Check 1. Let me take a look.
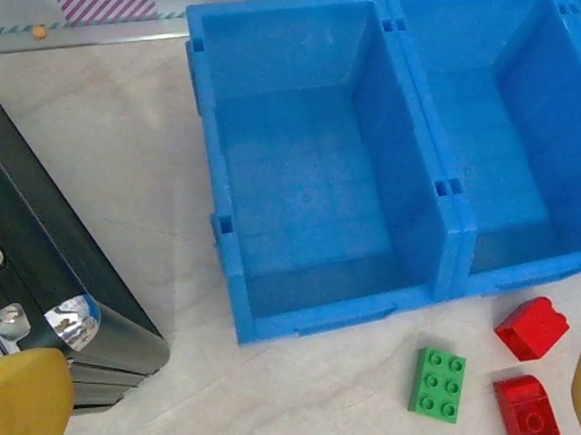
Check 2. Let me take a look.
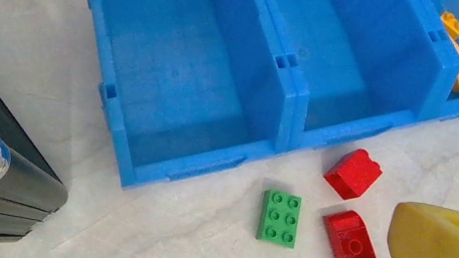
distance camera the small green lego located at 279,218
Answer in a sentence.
It's about 37.1 cm away.
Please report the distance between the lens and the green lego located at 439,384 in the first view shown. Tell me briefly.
37.5 cm from the camera.
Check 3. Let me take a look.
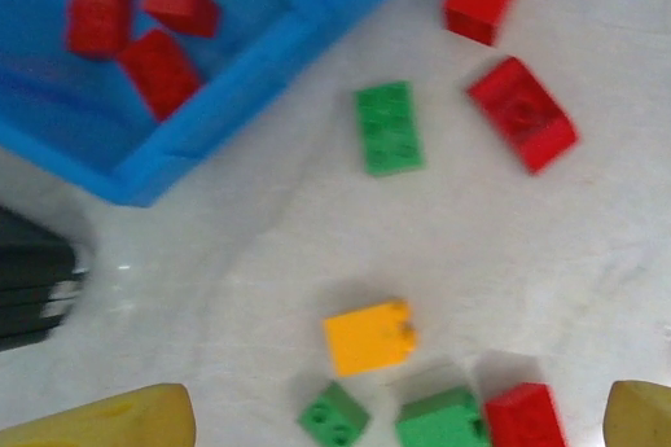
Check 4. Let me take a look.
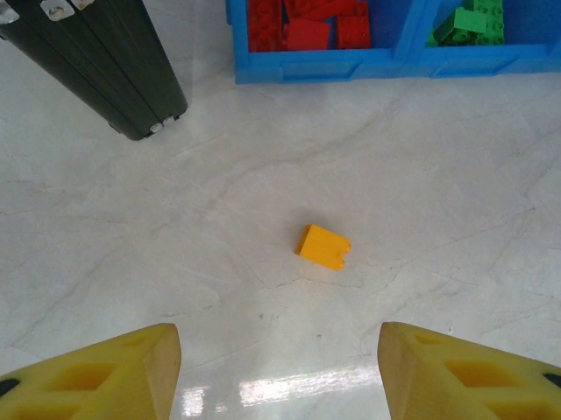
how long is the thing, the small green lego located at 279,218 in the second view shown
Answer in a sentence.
It measures roughly 5.0 cm.
